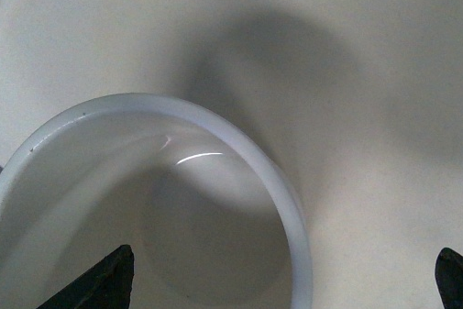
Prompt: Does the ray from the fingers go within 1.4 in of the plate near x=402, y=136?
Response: no

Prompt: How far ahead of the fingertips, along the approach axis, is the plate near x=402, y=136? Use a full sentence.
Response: Ignoring sideways offset, the plate near x=402, y=136 is ahead of the fingertips along the gripper's axis by 7.6 cm.

